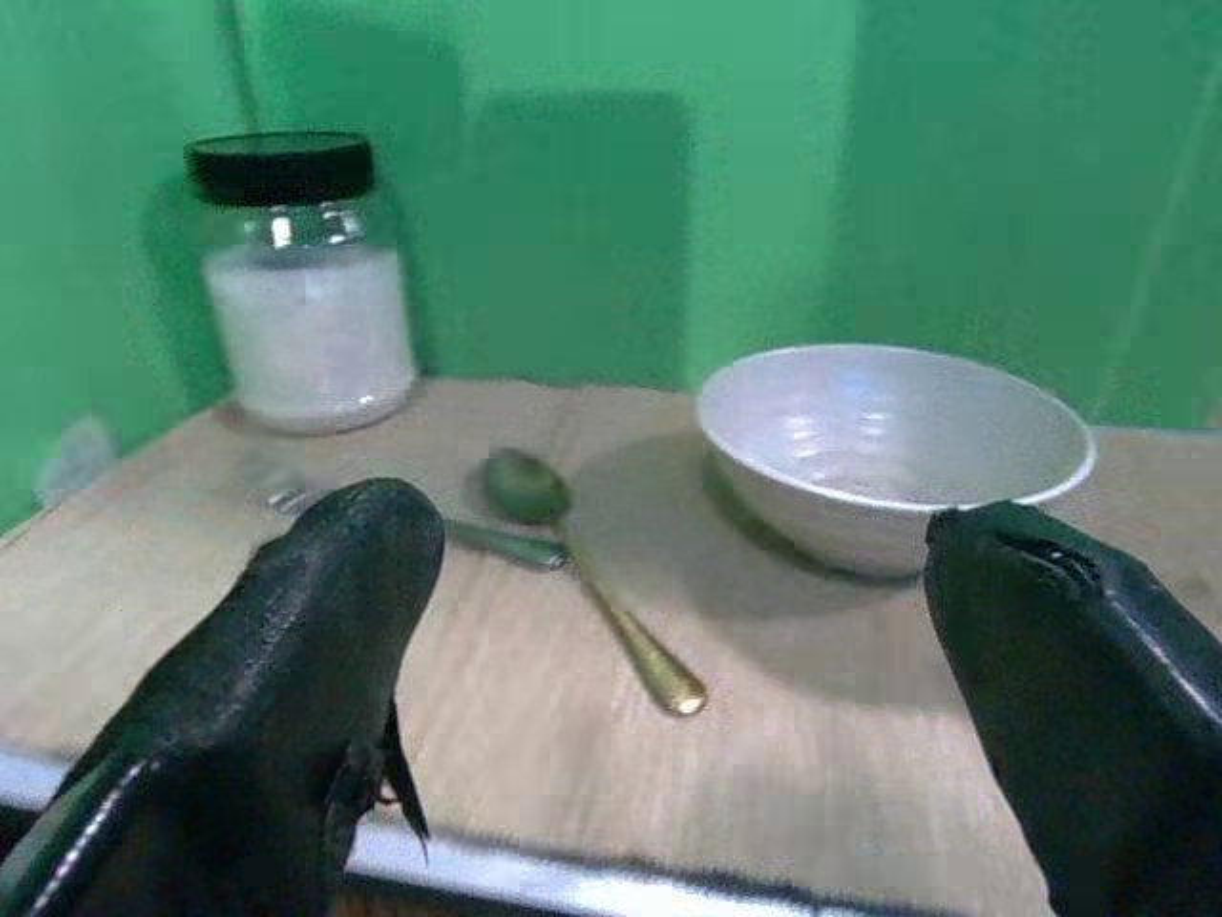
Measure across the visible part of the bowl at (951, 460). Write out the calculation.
Actual span ~ 13.5 cm
Edges: (716, 460), (1095, 460)
Span in the image = 1095 - 716 = 379 px
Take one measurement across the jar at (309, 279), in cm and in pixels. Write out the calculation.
Actual span ~ 10.0 cm
Edges: (211, 293), (399, 267)
Span in the image = sqrt((399 - 211)**2 + (293 - 267)**2) = 190 px
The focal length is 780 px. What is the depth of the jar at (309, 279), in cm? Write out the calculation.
Distance = focal length * actual span / span in the image = 780 * 10.0 / 190 = 41.1 cm
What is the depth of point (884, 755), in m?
0.242
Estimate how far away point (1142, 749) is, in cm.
6.3
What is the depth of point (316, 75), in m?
0.447
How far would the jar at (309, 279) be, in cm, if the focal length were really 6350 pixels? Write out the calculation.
Distance = focal length * actual span / span in the image = 6350 * 10.0 / 190 = 334.2 cm
